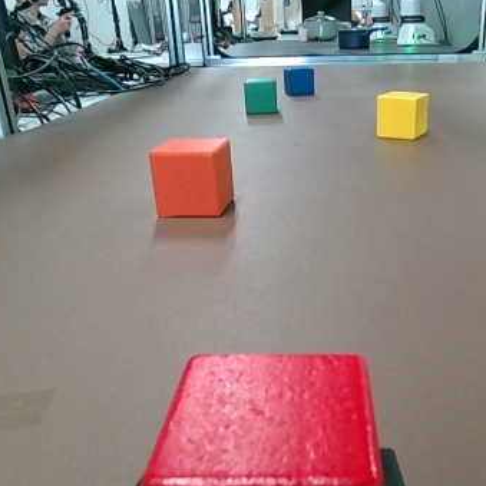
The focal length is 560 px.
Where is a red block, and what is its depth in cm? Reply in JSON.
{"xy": [263, 482], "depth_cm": 11.0}
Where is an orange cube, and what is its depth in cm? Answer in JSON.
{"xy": [192, 168], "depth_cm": 39.9}
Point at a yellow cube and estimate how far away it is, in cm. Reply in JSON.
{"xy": [402, 109], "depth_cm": 65.5}
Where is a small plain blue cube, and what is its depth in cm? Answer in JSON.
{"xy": [297, 78], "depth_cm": 106.6}
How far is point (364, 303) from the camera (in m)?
0.285
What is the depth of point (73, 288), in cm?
30.6
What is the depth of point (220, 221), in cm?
40.6
